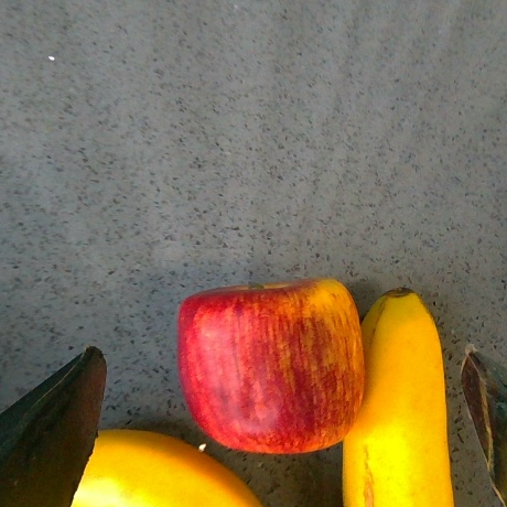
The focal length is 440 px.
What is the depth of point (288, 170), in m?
0.25
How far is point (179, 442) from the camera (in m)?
0.17
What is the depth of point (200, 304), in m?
0.15
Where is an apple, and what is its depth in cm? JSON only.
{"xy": [273, 369], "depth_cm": 13.8}
